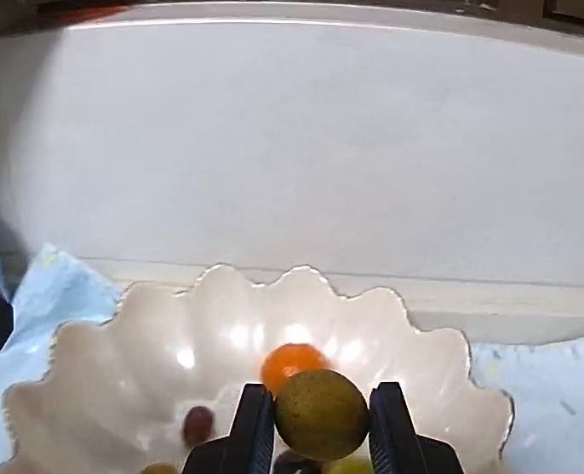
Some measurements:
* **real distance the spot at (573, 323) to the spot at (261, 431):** 15 in
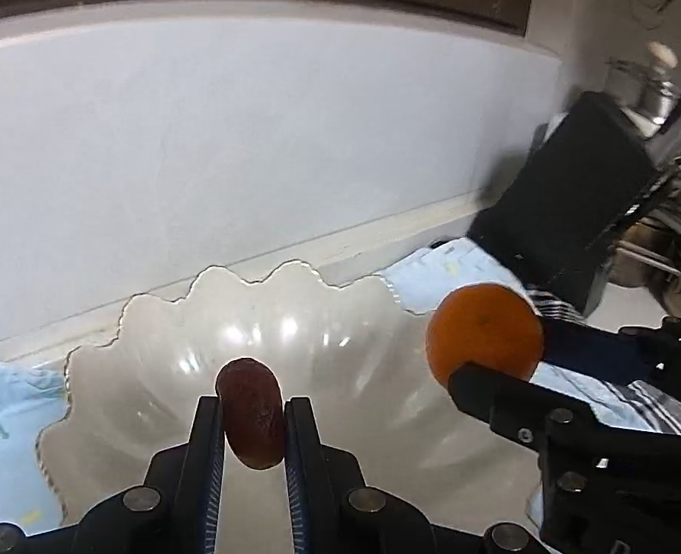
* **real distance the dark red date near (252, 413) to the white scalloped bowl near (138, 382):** 8 in
